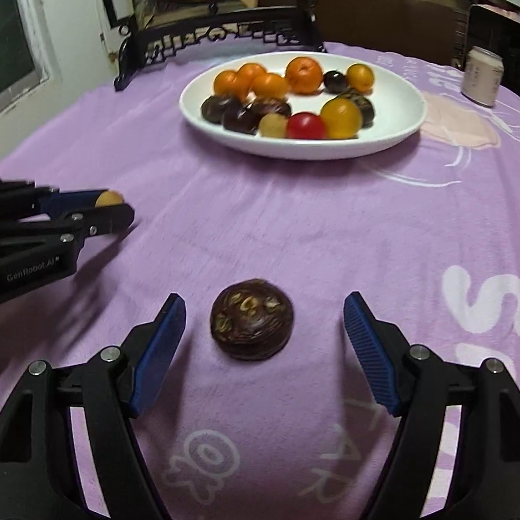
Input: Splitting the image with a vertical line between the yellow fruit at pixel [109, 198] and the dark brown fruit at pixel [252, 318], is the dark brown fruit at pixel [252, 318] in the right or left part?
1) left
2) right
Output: 2)
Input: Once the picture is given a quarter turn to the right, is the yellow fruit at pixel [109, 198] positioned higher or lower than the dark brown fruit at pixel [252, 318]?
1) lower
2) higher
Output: 2)
